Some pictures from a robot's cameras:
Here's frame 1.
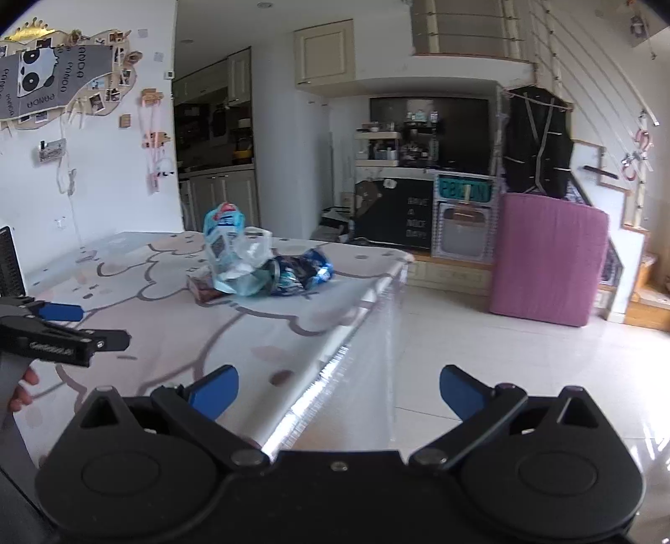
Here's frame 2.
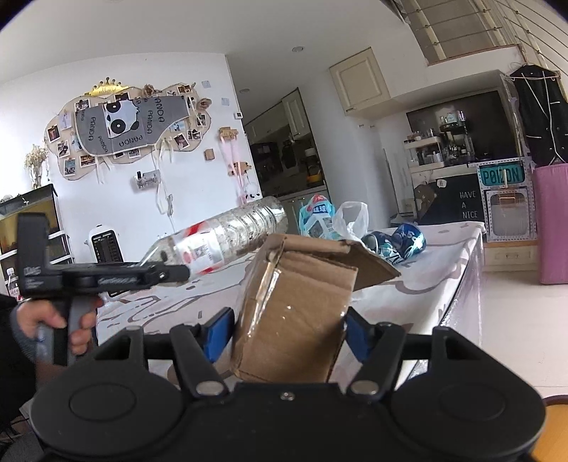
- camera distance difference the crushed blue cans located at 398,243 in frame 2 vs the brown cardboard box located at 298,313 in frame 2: 0.31 m
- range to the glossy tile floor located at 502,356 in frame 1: 1.47 m
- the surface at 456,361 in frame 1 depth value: 1.47 m
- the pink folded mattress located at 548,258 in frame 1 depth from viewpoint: 1.55 m
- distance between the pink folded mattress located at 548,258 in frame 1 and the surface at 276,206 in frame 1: 2.06 m
